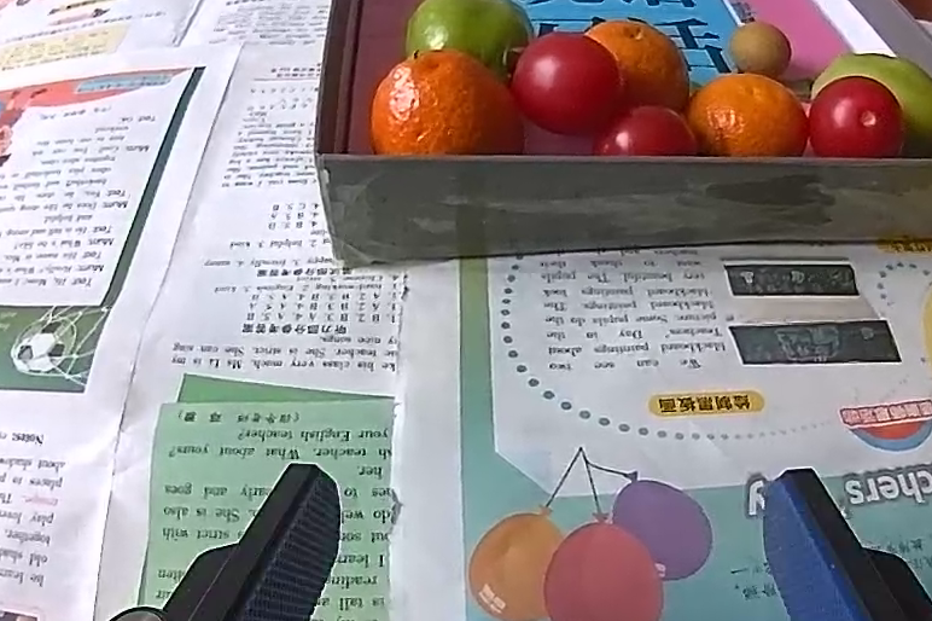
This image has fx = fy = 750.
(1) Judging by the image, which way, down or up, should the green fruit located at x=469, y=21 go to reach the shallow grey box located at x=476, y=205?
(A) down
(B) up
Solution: A
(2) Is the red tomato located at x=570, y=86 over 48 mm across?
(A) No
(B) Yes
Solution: A
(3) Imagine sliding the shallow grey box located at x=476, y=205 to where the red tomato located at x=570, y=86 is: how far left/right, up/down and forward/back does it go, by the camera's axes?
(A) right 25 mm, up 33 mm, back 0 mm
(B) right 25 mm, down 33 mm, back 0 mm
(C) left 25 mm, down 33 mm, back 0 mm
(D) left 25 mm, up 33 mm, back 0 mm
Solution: A
